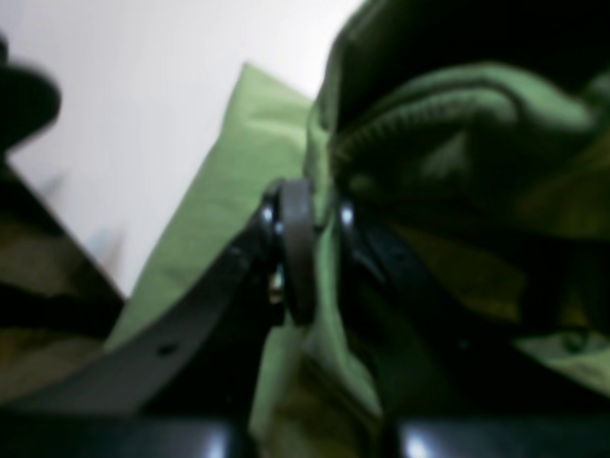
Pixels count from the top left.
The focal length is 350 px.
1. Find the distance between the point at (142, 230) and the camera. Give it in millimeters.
209 millimeters
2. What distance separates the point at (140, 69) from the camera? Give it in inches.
9.3 inches
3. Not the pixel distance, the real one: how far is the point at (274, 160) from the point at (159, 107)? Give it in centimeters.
9.4 centimeters
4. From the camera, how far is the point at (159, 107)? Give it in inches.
8.9 inches
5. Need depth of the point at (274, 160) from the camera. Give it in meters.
0.191 meters
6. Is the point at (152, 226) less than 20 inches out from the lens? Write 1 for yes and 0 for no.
1
